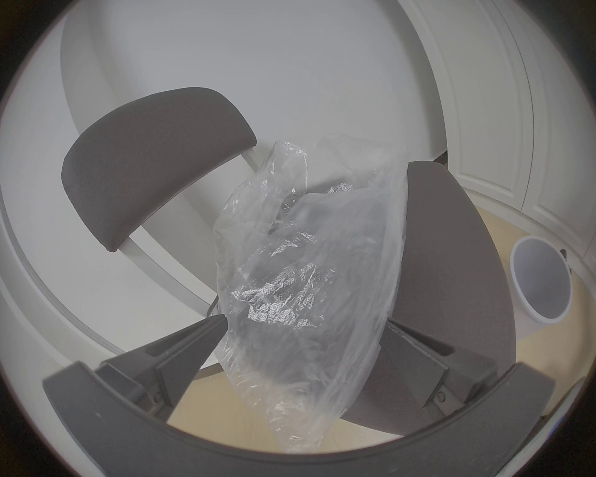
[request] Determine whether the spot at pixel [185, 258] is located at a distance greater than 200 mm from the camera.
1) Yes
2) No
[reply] 1
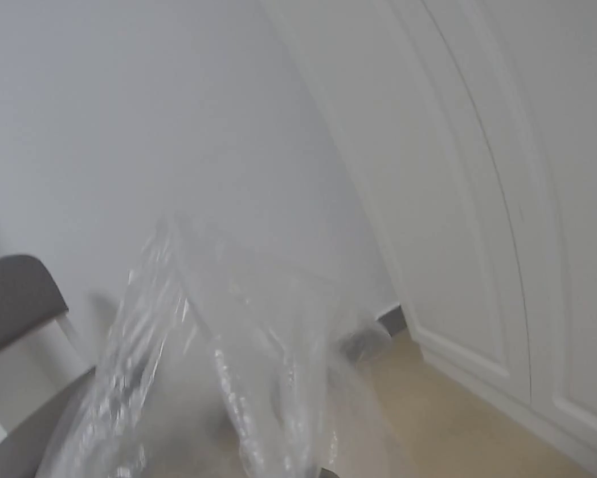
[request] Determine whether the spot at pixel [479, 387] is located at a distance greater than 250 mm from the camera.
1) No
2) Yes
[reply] 2
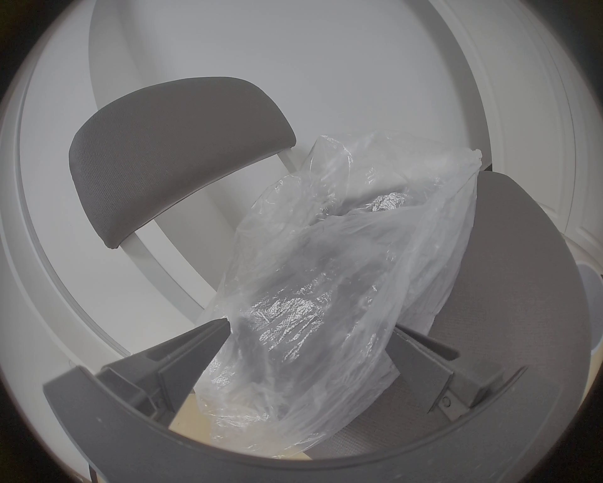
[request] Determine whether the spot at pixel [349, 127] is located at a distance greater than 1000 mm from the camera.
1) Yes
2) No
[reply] 2
